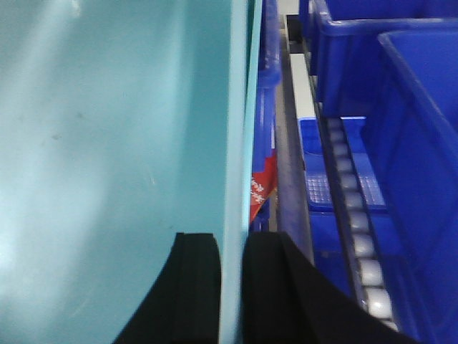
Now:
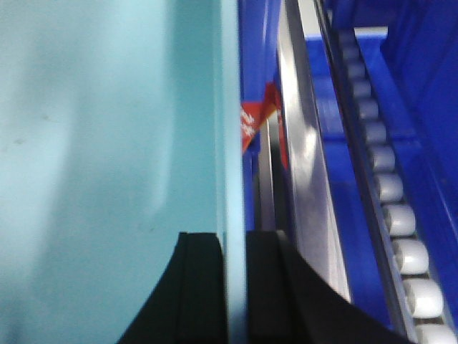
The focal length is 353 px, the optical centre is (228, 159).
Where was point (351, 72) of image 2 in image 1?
[336, 151]
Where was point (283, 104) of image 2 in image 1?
[278, 172]
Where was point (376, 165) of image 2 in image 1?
[353, 227]
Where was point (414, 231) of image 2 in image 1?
[382, 282]
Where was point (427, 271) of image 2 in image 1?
[392, 315]
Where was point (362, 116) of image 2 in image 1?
[344, 187]
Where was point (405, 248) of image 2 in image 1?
[374, 295]
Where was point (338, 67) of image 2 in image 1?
[326, 146]
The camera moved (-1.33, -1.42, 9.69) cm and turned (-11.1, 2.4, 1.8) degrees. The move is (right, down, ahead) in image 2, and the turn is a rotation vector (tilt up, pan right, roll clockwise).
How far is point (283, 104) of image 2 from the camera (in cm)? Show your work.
Match in image 1: (278, 172)
Lens distortion: small
With the camera's turn undone = (278, 172) rotated by (11.1, -2.4, -1.8) degrees = (263, 102)
Parallax in x = 263 - 283 = -20 px
Pixels from centre = 263 - 228 = 35 px
Depth = (focal length * move right - pixels from centre * move ahead) / parallax = (353 * (-1.33) - 35 * 9.69) / (-20) = (-469.49 - 339.15) / (-20) = -808.64 / (-20) = 40.4 cm
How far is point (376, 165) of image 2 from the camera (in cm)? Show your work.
Match in image 1: (353, 227)
Lens distortion: small
With the camera's turn undone = (353, 227) rotated by (11.1, -2.4, -1.8) degrees = (336, 154)
Parallax in x = 336 - 376 = -40 px
Pixels from centre = 336 - 228 = 108 px
Depth = (focal length * move right - pixels from centre * move ahead) / parallax = (353 * (-1.33) - 108 * 9.69) / (-40) = (-469.49 - 1046.52) / (-40) = -1516.01 / (-40) = 37.9 cm
